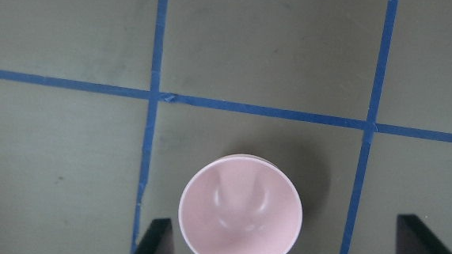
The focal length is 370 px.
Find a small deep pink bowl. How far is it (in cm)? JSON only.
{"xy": [240, 217], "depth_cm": 41.2}
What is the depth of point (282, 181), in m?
0.37
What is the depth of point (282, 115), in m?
0.40
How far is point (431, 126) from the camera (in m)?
0.40
